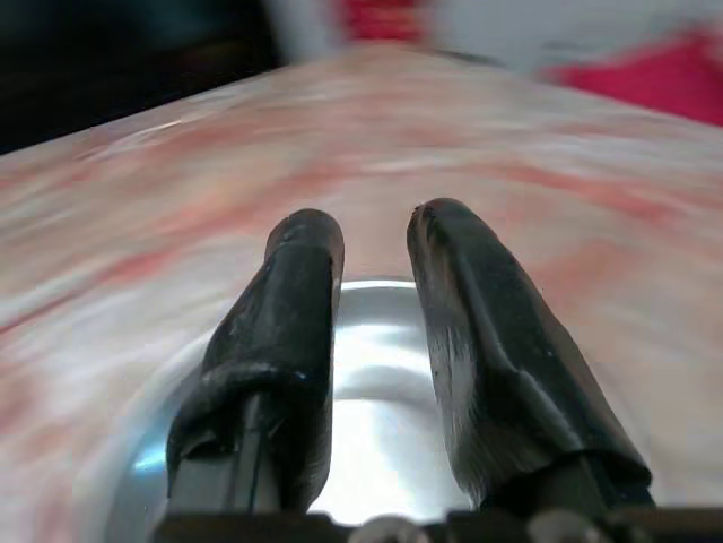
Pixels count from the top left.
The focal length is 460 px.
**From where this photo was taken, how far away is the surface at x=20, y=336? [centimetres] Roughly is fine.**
It's about 28 centimetres away.

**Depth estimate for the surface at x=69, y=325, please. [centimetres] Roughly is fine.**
It's roughly 28 centimetres from the lens.

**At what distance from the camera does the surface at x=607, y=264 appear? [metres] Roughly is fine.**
Roughly 0.23 metres.

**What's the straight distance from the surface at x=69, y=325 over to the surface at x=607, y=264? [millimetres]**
Around 319 millimetres, point to point.

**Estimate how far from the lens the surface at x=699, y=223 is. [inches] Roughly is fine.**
I'd estimate 10 inches.

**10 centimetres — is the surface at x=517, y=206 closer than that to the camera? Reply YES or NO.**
NO.

